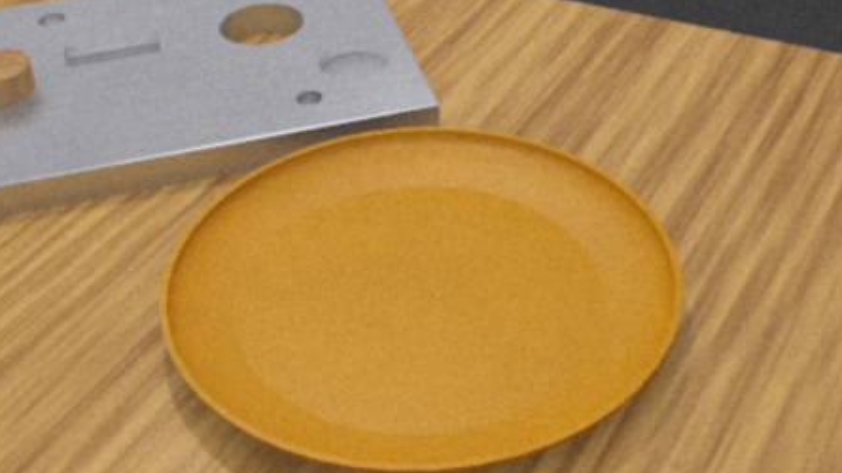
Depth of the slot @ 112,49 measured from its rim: 0.6 cm
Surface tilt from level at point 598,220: 19 degrees
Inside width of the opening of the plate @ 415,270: 16.0 cm
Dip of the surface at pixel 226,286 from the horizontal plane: 14 degrees
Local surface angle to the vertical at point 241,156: 0 degrees
